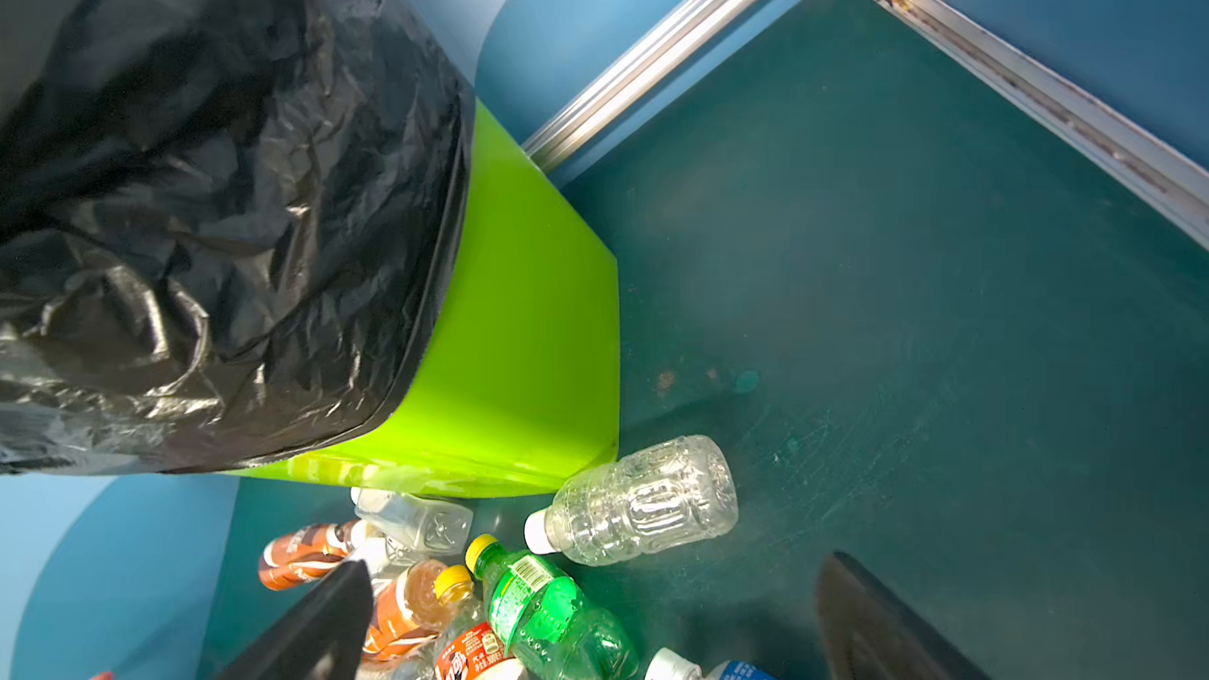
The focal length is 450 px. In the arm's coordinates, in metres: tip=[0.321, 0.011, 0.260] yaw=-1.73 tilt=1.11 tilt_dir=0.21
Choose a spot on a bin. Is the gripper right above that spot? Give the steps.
Bin: at (531, 343)
Where the gripper would land: (820, 588)
Error right in the image: about -0.131 m
Error up in the image: about 0.146 m
Image right, in the arm's axes = (cos(yaw), sin(yaw)) = (cos(-1.73), sin(-1.73)) = (-0.159, -0.987)
Image up, in the arm's axes = (-sin(yaw), cos(yaw)) = (0.987, -0.159)
Move = error right * image right + error up * image up = -0.131 * (-0.159, -0.987) + 0.146 * (0.987, -0.159) = (0.165, 0.106) m
Target = tip + move = (0.321, 0.011) + (0.165, 0.106) = (0.486, 0.117) m
Distance to move = sqrt(0.165^2 + 0.106^2) = 0.196 m
Lined up (within 0.02 m)? 0.196 >= 0.02, so no
